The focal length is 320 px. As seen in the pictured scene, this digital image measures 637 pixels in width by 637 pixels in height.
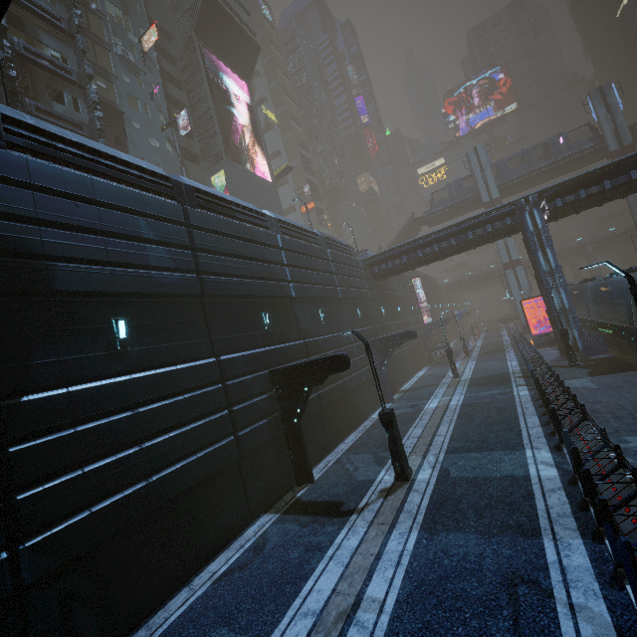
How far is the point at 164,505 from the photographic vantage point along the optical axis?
8.88m

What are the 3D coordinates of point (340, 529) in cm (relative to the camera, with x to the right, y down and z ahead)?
(66, 625, 945)

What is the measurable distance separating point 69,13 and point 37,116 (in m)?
10.6

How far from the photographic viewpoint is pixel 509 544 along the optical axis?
7.16 meters

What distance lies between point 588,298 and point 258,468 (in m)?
28.9

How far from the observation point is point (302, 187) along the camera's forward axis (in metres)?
64.5

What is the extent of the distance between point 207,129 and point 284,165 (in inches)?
555

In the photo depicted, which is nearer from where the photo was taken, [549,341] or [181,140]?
[549,341]

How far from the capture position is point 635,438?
10195 mm

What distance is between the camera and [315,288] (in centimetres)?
1942

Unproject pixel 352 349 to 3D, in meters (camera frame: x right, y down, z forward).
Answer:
(2.34, 2.13, 21.69)

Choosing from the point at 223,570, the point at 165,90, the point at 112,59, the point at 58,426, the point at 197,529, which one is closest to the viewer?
the point at 58,426

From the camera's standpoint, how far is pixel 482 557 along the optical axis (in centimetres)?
699

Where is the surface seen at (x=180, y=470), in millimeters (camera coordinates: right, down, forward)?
(-4031, 4438, 9312)

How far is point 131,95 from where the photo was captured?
90.4 ft

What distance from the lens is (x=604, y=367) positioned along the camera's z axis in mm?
18656

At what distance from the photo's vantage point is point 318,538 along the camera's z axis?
9.24m

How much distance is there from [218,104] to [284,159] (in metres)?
18.4

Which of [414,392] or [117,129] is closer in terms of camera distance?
[414,392]

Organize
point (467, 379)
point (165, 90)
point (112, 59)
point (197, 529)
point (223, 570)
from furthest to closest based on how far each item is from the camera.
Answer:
point (165, 90) → point (112, 59) → point (467, 379) → point (197, 529) → point (223, 570)

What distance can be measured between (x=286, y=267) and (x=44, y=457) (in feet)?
41.7

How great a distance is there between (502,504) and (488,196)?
4626 cm
